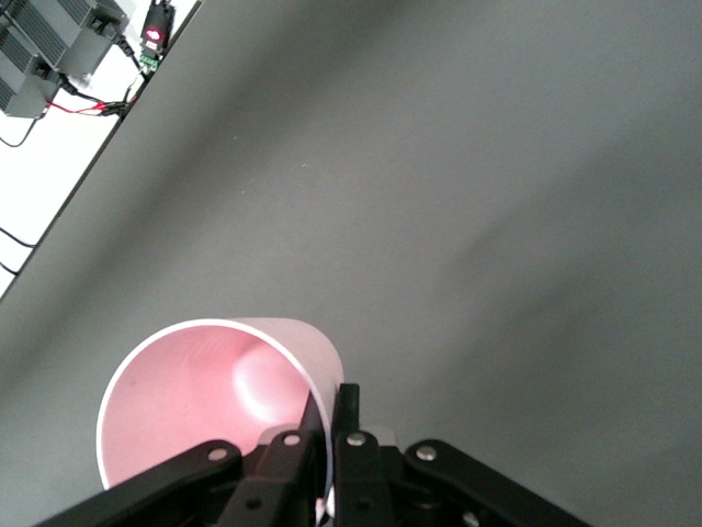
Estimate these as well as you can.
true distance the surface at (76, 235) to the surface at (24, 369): 12.6 inches
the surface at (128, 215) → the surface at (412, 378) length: 19.4 inches
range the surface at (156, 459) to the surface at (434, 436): 20.8 inches
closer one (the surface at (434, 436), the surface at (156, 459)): The surface at (156, 459)
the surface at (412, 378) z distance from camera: 23.8 inches
